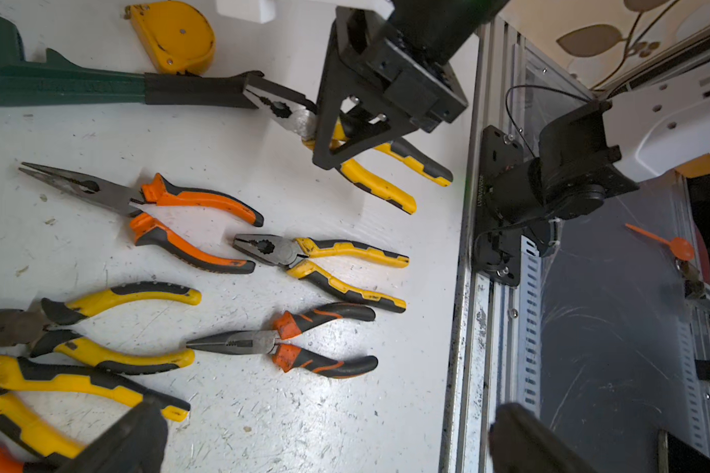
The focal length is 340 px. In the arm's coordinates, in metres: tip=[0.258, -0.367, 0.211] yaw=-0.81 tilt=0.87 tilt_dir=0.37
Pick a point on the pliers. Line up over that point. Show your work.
Pliers: at (119, 199)
Spot straight below the gripper: (227, 371)
Error right in the image: about -0.088 m
Error up in the image: about 0.113 m
Image right, in the arm's axes = (cos(yaw), sin(yaw)) = (cos(-0.81), sin(-0.81)) = (0.689, -0.724)
Image up, in the arm's axes = (-sin(yaw), cos(yaw)) = (0.724, 0.689)
Move = error right * image right + error up * image up = -0.088 * (0.689, -0.724) + 0.113 * (0.724, 0.689) = (0.021, 0.142) m
New position = tip + move = (0.258, -0.367) + (0.021, 0.142) = (0.279, -0.225) m
Length of the move = sqrt(0.021^2 + 0.142^2) = 0.144 m
Lined up to begin with (within 0.02 m)? 0.144 >= 0.02, so no
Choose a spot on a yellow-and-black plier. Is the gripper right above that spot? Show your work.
Yellow-and-black plier: at (0, 326)
Spot straight below the gripper: (227, 371)
Error right in the image: about -0.139 m
Error up in the image: about 0.030 m
Image right, in the arm's axes = (cos(yaw), sin(yaw)) = (cos(-0.81), sin(-0.81)) = (0.689, -0.724)
Image up, in the arm's axes = (-sin(yaw), cos(yaw)) = (0.724, 0.689)
Move = error right * image right + error up * image up = -0.139 * (0.689, -0.724) + 0.030 * (0.724, 0.689) = (-0.074, 0.121) m
New position = tip + move = (0.258, -0.367) + (-0.074, 0.121) = (0.184, -0.246) m
Length of the move = sqrt((-0.074)^2 + 0.121^2) = 0.142 m
Lined up (within 0.02 m)? 0.142 >= 0.02, so no
